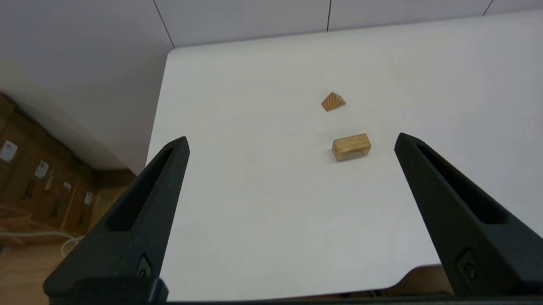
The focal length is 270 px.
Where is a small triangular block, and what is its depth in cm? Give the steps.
Location: (332, 102)
Endpoints: (324, 109), (340, 96)
Span in the image = sqrt((340 - 324)^2 + (109 - 96)^2) = 21 px
Physical span: about 4.3 cm
Distance from the camera = focal length * physical span / span in the image = 270 * 4.3 / 21 = 55.3 cm
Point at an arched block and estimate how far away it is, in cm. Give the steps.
Location: (351, 146)
Endpoints: (333, 151), (370, 143)
Span in the image = sqrt((370 - 333)^2 + (151 - 143)^2) = 38 px
Physical span: about 6.5 cm
Distance from the camera = focal length * physical span / span in the image = 270 * 6.5 / 38 = 46.2 cm
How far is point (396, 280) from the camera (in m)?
0.40
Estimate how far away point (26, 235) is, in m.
1.10
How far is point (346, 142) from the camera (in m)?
0.48
